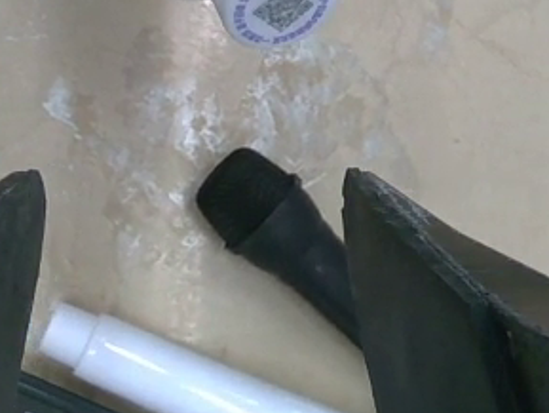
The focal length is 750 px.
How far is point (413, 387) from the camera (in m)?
0.10
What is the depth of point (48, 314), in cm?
36.7
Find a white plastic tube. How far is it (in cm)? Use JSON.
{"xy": [223, 393], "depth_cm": 34.5}
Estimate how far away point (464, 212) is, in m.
0.41
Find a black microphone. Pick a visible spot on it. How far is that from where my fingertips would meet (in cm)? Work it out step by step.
Where the fingertips would meet: pixel (192, 189), depth ≈ 14.9 cm
Black microphone: pixel (289, 250), depth ≈ 34.9 cm
Ahead = object depth - fingertip depth = 34.9 - 14.9 = 20.0 cm
Right of the fingertips ≈ 4.3 cm
Down from the fingertips ≈ 5.2 cm
Total distance = √(ahead² + right² + down²) = √(20.0² + 4.3² + 5.2²) = 21.1 cm
